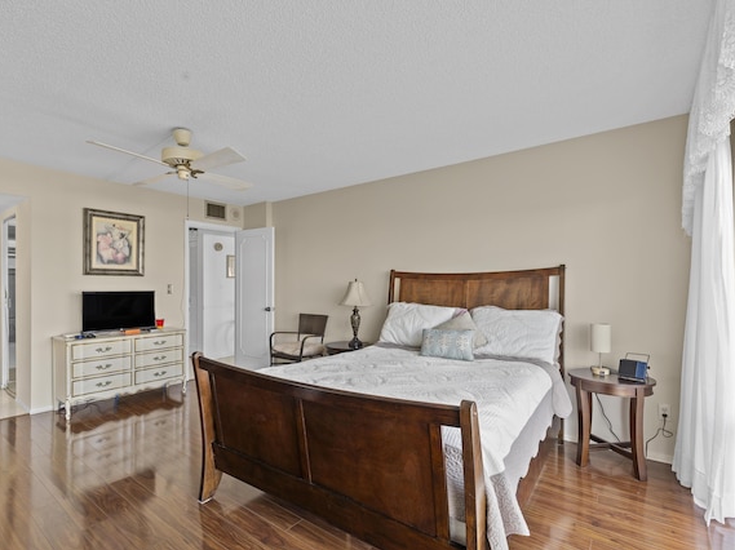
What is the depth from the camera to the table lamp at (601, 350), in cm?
295.9
